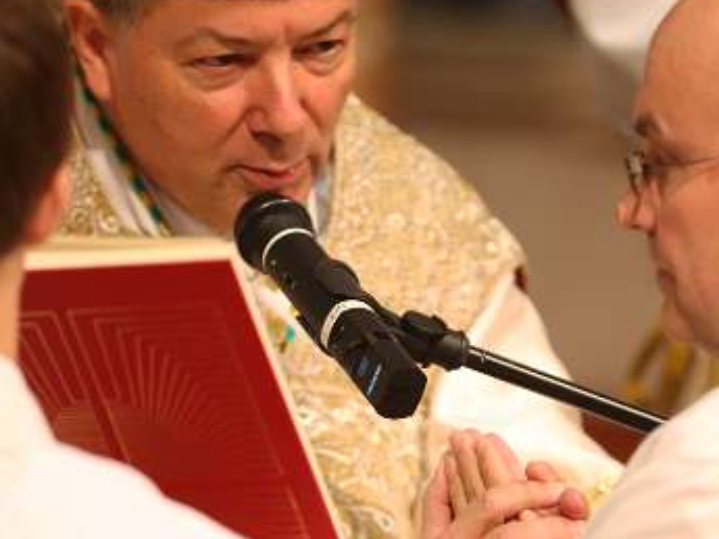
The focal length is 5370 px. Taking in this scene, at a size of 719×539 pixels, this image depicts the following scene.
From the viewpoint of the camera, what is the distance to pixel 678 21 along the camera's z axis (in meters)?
6.02

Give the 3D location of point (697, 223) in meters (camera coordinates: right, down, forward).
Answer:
(0.37, -0.05, 5.93)

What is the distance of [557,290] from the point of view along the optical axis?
1796 centimetres

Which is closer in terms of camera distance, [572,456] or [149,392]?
[149,392]

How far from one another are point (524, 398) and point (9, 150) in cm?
360

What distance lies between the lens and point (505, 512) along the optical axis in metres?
6.35

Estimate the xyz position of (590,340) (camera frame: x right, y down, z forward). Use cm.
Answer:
(73, 22, 1688)

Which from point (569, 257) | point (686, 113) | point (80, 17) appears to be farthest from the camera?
point (569, 257)

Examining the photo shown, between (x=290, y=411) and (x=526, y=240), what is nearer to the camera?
(x=290, y=411)

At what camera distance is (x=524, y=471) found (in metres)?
6.76

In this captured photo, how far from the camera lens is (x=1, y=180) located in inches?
166

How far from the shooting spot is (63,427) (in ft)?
20.2

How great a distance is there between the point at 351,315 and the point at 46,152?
4.44 feet

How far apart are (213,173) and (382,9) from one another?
1529cm

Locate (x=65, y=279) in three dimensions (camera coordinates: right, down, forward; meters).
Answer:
(-0.31, 0.01, 5.75)

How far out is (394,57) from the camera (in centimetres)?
2327

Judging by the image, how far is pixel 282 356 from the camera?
7552 millimetres

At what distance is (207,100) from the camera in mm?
7191

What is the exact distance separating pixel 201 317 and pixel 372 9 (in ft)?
53.8

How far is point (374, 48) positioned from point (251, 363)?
1631cm

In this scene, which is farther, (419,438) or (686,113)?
(419,438)

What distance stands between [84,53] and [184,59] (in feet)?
0.80

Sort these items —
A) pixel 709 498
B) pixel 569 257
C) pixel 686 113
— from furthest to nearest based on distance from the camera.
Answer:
1. pixel 569 257
2. pixel 686 113
3. pixel 709 498
